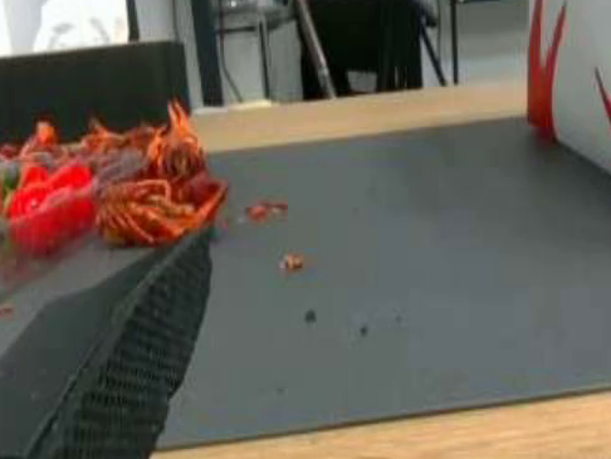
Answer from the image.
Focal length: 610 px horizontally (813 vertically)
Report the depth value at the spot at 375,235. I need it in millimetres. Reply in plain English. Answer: Seen from the camera, the spot at 375,235 lies at a depth of 344 mm.
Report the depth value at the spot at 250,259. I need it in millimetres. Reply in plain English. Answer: Seen from the camera, the spot at 250,259 lies at a depth of 344 mm.
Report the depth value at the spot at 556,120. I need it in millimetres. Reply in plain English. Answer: Seen from the camera, the spot at 556,120 lies at a depth of 441 mm.
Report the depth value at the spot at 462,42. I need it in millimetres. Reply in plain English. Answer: Seen from the camera, the spot at 462,42 lies at a depth of 2751 mm.
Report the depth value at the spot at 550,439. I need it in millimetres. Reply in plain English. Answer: Seen from the camera, the spot at 550,439 lies at a depth of 175 mm.
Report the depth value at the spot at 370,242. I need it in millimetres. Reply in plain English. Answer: Seen from the camera, the spot at 370,242 lies at a depth of 338 mm.
